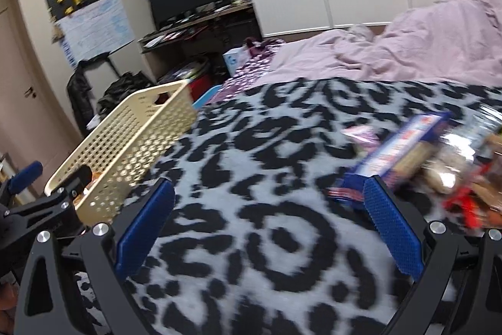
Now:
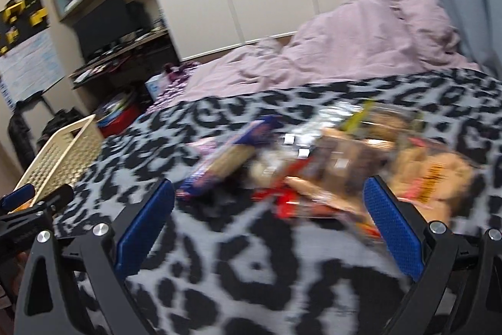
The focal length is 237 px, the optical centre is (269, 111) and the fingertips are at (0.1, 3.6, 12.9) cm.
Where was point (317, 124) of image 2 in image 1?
[474, 128]
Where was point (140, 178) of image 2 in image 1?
[265, 166]
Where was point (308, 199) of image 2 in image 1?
[486, 208]
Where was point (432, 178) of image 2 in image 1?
out of view
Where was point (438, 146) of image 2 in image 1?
out of view
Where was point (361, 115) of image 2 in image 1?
out of view
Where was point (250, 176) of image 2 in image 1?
[429, 178]
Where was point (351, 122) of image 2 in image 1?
out of view
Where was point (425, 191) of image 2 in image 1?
out of view
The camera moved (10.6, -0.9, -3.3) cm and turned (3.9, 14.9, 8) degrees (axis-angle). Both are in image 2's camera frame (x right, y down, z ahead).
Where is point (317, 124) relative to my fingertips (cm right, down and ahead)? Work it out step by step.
In image 1: (474, 128)
Lens distortion: too large to triangulate
Depth by eye ≈ 24.5 cm
Right of the camera = (x - centre x) · depth / focal length = (317 - 269) · 24.5 / 237 = 5.0 cm
Down from the camera = (y - centre y) · depth / focal length = (124 - 111) · 24.5 / 237 = 1.3 cm
From the fingertips = (right, down, depth) - fingertips = (5.0, 1.3, 24.5) - (0.1, 3.6, 12.9) = (4.9, -2.3, 11.6) cm
Would closing now pinch that exact spot? no
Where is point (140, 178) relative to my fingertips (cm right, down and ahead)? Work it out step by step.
In image 1: (265, 166)
Lens distortion: too large to triangulate
Depth by eye ≈ 25.4 cm
Right of the camera ≈ -16.0 cm
Down from the camera ≈ 8.4 cm
From the fingertips = (right, down, depth) - fingertips = (-16.0, 8.4, 25.4) - (0.1, 3.6, 12.9) = (-16.1, 4.8, 12.5) cm
Would closing now pinch that exact spot? no
